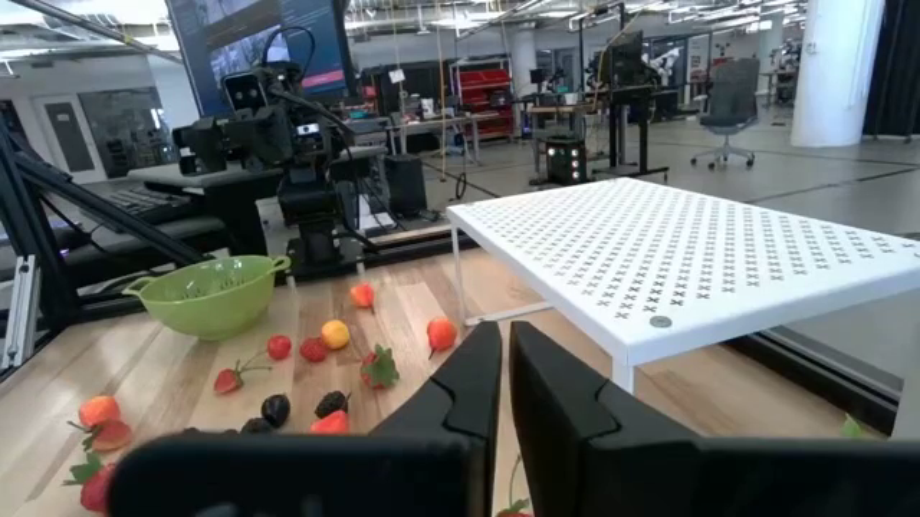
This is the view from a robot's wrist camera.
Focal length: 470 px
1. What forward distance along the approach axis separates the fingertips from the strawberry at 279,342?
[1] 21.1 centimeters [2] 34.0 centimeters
2
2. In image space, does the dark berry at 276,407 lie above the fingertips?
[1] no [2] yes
1
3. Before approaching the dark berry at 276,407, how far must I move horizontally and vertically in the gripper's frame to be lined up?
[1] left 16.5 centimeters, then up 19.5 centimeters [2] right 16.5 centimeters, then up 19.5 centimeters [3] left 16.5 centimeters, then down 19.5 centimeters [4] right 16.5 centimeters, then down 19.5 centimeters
3
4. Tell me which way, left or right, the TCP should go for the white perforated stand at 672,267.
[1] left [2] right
2
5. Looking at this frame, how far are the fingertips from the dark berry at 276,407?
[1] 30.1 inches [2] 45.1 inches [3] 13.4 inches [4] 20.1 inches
3
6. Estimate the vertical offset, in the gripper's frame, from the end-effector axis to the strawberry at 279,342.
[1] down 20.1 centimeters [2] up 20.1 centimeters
1
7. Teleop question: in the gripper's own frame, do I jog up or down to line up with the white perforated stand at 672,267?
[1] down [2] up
1
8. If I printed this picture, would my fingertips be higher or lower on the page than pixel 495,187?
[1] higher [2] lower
2
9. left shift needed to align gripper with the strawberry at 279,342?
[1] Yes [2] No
1
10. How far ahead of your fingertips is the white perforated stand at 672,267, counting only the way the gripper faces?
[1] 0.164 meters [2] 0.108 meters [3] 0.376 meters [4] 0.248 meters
1
